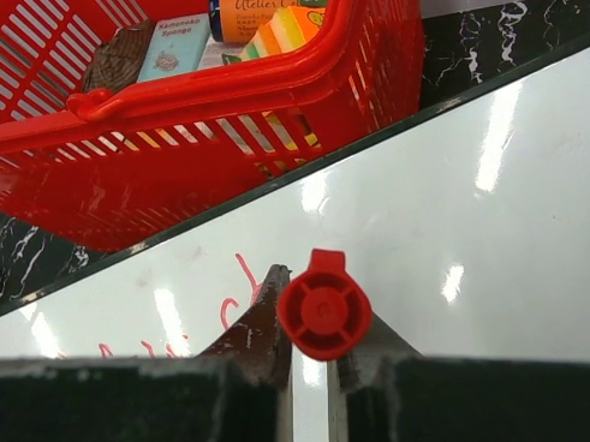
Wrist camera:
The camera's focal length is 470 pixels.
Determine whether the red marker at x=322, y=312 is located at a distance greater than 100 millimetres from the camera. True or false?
False.

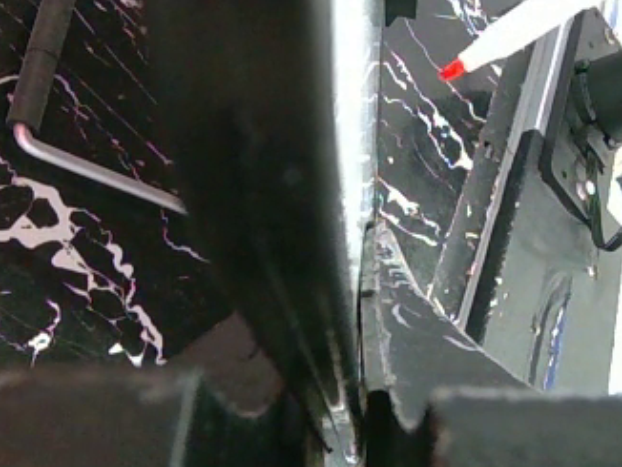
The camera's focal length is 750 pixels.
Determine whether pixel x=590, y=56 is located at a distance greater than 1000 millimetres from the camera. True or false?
False.

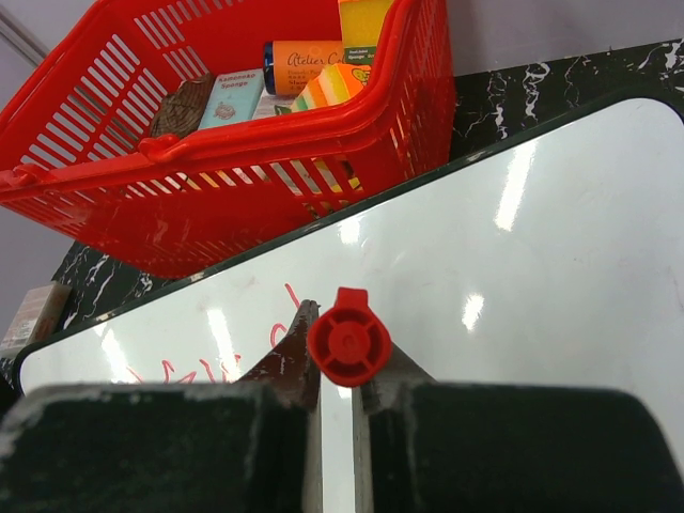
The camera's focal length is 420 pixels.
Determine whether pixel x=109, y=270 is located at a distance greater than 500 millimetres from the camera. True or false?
True.

